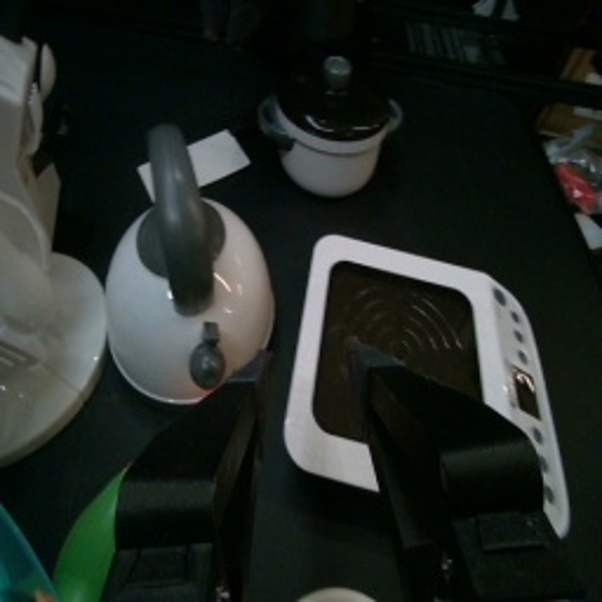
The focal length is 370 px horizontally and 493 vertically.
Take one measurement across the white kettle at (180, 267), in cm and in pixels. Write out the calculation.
Real size ≈ 10.6 cm
Opposite edges: (119, 249), (268, 293)
Size in pixels = √((268 − 119)² + (293 − 249)²) = 155 px
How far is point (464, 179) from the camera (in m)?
0.434
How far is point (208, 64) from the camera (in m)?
0.524
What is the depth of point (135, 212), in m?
0.360
